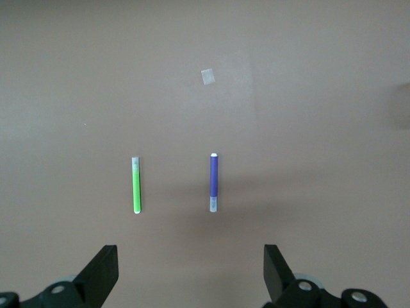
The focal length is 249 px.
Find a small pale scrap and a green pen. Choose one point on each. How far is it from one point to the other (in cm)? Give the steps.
Small pale scrap: at (208, 77), depth ≈ 52.2 cm
Green pen: at (136, 185), depth ≈ 56.3 cm
Offset in the image plane ≈ 28.3 cm
Depth offset = 56.3 - 52.2 = 4.1 cm
Straight-line distance = sqrt(offset in the image plane^2 + depth offset^2) = sqrt(28.3^2 + 4.1^2) = 28.6 cm
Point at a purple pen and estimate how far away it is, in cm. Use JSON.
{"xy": [212, 183], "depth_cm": 55.0}
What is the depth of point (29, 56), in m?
0.56
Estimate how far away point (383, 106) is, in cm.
49.6
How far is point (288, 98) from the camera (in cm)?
51.3
